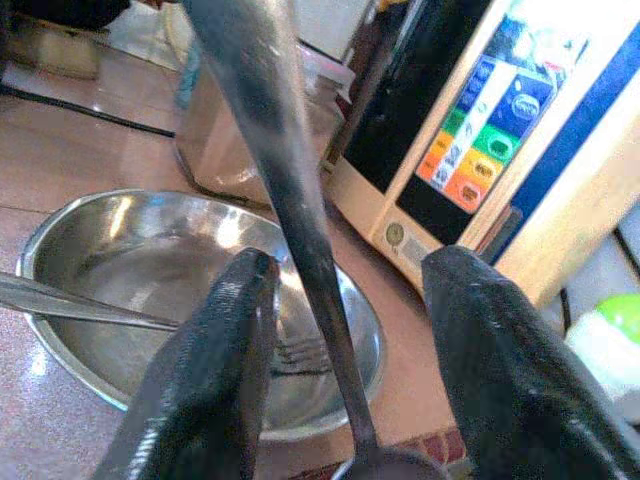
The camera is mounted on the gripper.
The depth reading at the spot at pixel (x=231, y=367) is 6.1 centimetres.
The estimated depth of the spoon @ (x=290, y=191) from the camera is 6.5 centimetres.
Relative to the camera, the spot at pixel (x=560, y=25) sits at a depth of 25.8 centimetres.
